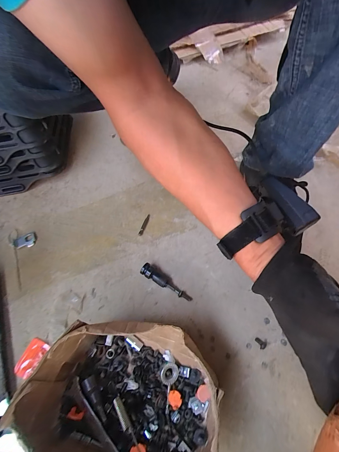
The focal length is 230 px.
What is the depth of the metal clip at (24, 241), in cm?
45.1
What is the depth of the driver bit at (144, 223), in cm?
45.5
